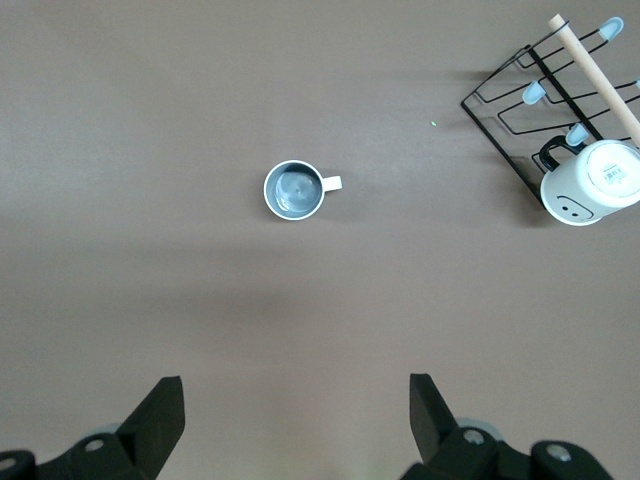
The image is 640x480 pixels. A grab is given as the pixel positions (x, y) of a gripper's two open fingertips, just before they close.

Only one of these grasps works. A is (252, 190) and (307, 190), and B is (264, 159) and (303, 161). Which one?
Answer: A

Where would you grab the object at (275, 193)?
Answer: [[261, 186], [300, 189]]

